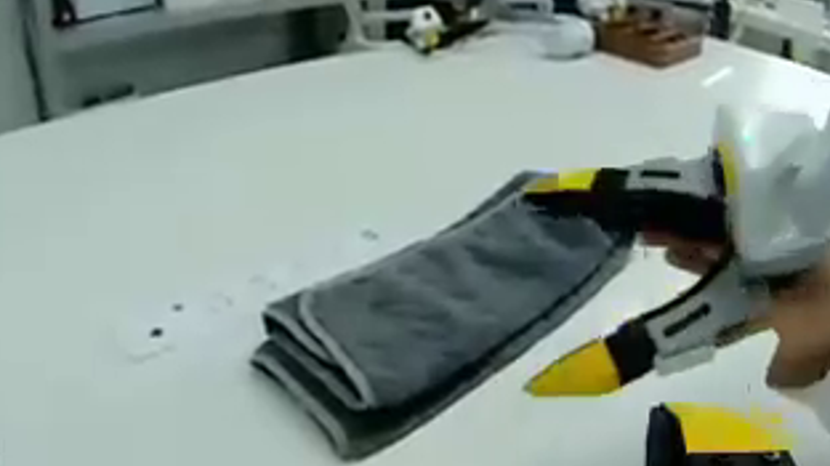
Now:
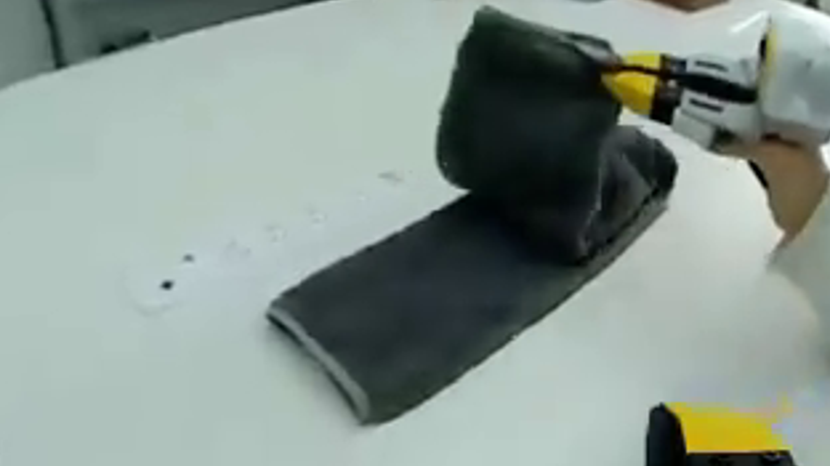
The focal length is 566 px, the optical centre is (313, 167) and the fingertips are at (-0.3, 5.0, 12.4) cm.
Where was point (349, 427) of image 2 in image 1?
[331, 462]
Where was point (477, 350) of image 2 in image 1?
[454, 389]
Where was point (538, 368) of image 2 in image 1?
[514, 405]
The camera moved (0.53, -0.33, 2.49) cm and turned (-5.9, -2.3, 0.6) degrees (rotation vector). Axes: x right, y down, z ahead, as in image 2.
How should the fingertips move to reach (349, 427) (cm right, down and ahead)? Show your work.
In image 1: (331, 462)
Lens distortion: too large to triangulate
Estimated depth ≈ 29.5 cm
Right of the camera ≈ 2.1 cm
Down from the camera ≈ 14.7 cm
Offset = (right, down, depth) - fingertips = (2.1, 14.7, 29.5) - (-0.3, 5.0, 12.4) = (2.4, 9.7, 17.1) cm
Between the fingers? no
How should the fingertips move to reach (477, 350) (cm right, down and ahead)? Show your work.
In image 1: (454, 389)
Lens distortion: too large to triangulate
Estimated depth ≈ 32.6 cm
Right of the camera ≈ 10.1 cm
Down from the camera ≈ 11.3 cm
Offset = (right, down, depth) - fingertips = (10.1, 11.3, 32.6) - (-0.3, 5.0, 12.4) = (10.4, 6.3, 20.2) cm
Between the fingers? no
